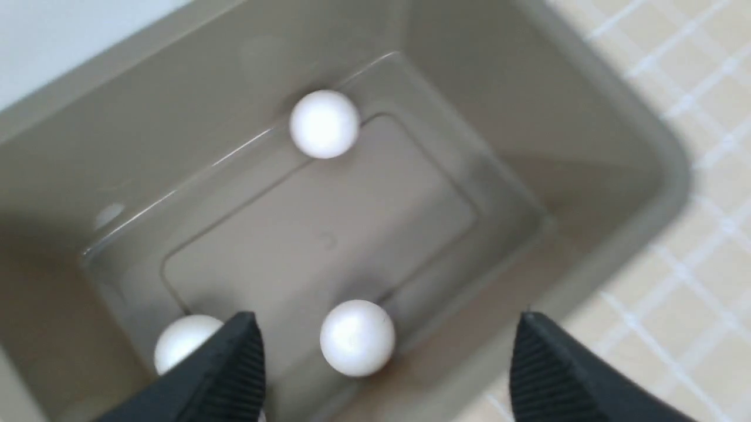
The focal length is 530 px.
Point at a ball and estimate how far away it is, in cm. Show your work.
Location: (358, 334)
Endpoints: (357, 300), (357, 376)
Size in the image = 376 − 300 = 76 px
Real size ≈ 4.0 cm
Distance from the camera = focal length × real size ÷ size in the image = 530 × 4.0 ÷ 76 = 27.9 cm
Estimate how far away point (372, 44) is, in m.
0.368
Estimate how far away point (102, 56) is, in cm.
26.1
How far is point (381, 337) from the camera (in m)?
0.281
